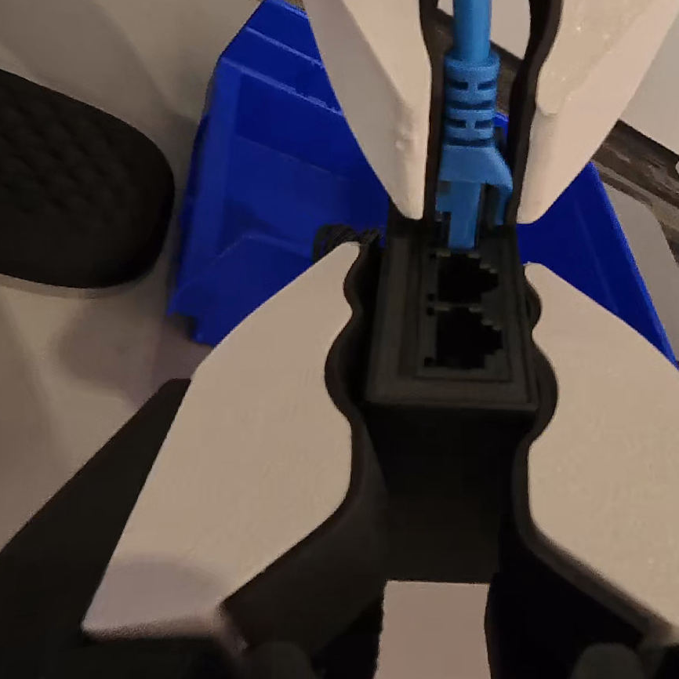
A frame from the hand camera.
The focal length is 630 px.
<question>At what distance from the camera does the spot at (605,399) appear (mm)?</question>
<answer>~84 mm</answer>
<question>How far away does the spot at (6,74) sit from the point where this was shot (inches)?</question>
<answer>~15.0 in</answer>
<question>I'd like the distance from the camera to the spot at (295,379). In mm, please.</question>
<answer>~95 mm</answer>
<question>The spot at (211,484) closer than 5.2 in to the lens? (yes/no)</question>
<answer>yes</answer>
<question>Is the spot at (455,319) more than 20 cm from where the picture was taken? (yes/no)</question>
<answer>no</answer>
